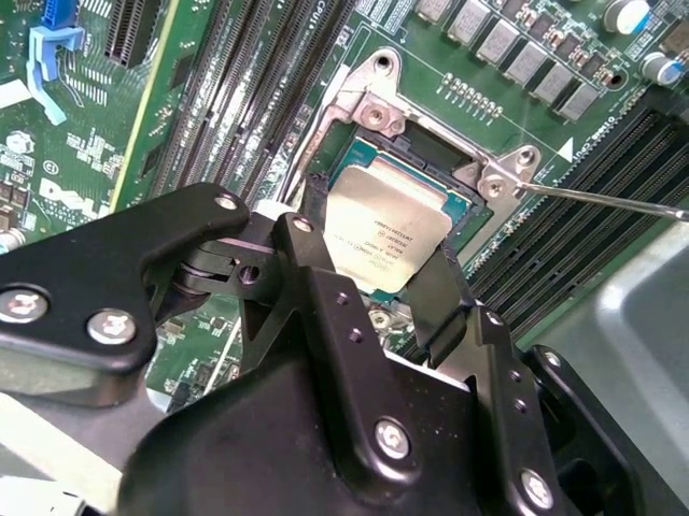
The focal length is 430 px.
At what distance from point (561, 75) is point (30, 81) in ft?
0.486

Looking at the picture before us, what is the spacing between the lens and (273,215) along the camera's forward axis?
125 mm

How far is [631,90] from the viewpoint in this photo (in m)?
0.128

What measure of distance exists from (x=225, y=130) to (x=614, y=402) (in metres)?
0.160

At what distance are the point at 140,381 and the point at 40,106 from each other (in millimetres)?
119

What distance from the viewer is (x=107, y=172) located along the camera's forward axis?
0.148 meters

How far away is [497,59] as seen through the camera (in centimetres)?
11.8

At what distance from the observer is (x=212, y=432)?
57mm

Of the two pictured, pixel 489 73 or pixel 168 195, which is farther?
pixel 489 73

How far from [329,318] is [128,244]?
1.55 inches

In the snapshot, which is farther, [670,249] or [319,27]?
[670,249]

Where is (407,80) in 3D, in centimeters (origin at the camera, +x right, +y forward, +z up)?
(1.9, 12.8, 5.3)

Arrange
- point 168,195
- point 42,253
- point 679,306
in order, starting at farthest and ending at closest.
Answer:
1. point 679,306
2. point 168,195
3. point 42,253

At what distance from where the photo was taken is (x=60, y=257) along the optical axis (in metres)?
0.068

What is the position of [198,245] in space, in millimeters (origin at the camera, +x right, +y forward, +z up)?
(-33, 97, 2)

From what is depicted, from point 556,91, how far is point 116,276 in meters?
0.123

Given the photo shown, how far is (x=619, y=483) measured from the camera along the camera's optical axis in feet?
0.289

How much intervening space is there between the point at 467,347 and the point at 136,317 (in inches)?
3.14

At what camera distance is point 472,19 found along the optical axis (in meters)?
0.112

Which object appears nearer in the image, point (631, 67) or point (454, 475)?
point (454, 475)

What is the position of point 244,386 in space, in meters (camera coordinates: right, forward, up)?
(-0.015, 0.067, -0.021)

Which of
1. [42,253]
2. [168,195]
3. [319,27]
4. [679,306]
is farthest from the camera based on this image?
[679,306]

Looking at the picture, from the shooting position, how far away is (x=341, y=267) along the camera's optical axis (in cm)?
15.4
